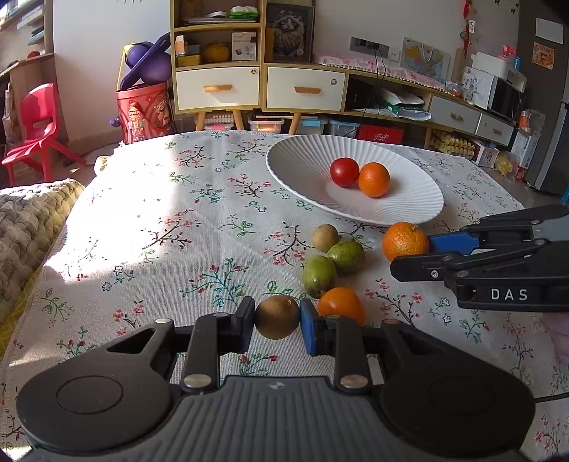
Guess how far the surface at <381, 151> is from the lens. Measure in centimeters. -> 34.7 cm
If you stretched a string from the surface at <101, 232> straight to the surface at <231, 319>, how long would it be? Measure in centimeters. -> 20.5 cm
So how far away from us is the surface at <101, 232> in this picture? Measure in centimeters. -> 22.9 cm
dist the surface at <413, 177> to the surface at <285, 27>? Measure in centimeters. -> 121.9 cm
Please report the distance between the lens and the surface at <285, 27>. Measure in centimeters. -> 100.0 cm
